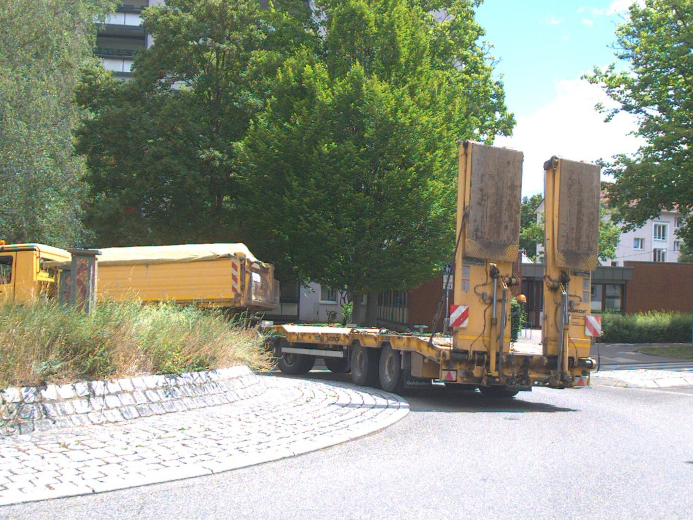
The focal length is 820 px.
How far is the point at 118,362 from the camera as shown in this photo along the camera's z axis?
28.3ft

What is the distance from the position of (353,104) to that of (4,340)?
17.1 meters

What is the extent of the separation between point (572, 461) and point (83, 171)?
30651mm

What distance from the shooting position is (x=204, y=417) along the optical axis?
864cm

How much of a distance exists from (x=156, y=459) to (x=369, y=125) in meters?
17.5

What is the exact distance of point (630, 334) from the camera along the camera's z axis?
3534 centimetres

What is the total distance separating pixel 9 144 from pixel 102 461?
84.6ft

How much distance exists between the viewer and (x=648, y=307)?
1707 inches

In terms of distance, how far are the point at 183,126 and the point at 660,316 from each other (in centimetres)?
2845

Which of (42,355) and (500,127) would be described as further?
(500,127)

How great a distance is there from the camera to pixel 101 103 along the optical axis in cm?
2928

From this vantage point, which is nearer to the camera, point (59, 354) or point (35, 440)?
point (35, 440)

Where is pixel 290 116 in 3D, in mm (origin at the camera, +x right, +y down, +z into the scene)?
(-1678, -4101, 24762)

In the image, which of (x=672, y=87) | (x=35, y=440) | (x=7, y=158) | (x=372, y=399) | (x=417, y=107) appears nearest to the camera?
(x=35, y=440)

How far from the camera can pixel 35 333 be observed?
813cm

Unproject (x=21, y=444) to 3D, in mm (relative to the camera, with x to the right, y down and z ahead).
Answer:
(-2739, 1486, 6992)

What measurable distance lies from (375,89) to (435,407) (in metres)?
13.5

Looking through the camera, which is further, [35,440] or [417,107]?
[417,107]

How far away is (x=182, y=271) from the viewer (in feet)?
67.3

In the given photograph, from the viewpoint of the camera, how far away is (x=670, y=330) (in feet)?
119

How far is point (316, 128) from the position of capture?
77.0 ft

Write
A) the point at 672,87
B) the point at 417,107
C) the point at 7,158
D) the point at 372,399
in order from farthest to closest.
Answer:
the point at 672,87 > the point at 7,158 > the point at 417,107 > the point at 372,399

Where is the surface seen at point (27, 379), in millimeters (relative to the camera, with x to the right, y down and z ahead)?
(-2984, 1065, 7778)
